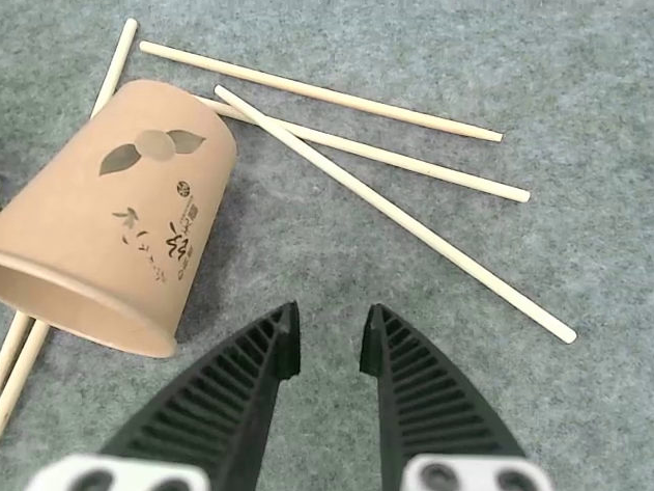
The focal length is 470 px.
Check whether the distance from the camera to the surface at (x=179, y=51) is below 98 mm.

No.

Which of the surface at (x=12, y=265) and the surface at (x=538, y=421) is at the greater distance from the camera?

surface at (x=538, y=421)

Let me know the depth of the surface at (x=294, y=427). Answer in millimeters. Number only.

177

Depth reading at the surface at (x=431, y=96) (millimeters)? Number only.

236

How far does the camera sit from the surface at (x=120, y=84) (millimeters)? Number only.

241

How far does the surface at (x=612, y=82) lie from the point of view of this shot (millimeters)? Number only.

237

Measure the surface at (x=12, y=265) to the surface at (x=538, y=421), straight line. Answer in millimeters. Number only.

180

